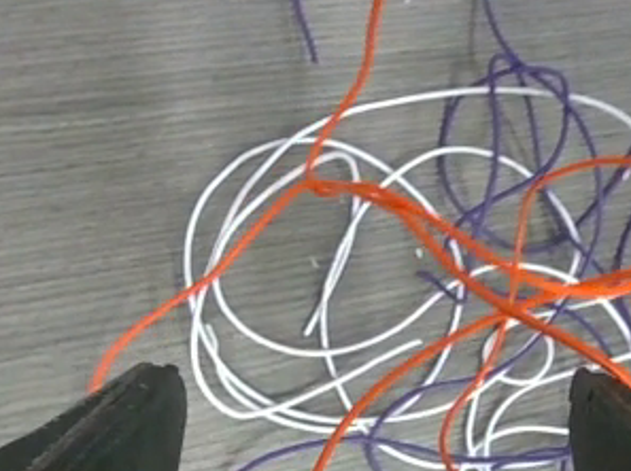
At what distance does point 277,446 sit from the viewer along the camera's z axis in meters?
0.27

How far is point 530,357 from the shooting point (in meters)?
0.28

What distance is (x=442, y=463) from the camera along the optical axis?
27.8 cm

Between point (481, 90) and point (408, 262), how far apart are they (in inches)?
2.30

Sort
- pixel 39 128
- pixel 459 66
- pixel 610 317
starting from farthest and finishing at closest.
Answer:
pixel 610 317 → pixel 459 66 → pixel 39 128

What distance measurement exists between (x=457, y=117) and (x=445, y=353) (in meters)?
0.08

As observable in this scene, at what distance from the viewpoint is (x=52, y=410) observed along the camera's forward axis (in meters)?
0.25

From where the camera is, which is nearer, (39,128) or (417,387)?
(39,128)

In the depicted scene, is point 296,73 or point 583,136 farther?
point 583,136

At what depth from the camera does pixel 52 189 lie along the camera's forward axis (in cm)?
24.2

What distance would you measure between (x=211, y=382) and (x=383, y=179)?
0.272ft

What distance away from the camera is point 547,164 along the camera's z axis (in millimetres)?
276

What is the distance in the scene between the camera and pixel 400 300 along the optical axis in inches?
10.60

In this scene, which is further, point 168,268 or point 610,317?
point 610,317

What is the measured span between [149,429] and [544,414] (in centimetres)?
19.2

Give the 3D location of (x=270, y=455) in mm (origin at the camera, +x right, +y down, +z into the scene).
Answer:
(-14, 70, 262)

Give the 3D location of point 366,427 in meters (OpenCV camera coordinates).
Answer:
(0.017, 0.063, 0.270)

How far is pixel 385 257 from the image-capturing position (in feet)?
0.87

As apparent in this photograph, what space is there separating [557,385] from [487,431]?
0.102 ft

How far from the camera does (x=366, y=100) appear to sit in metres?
0.26

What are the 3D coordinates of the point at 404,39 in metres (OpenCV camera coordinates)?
(0.028, -0.060, 0.260)

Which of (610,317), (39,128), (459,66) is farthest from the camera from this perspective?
(610,317)
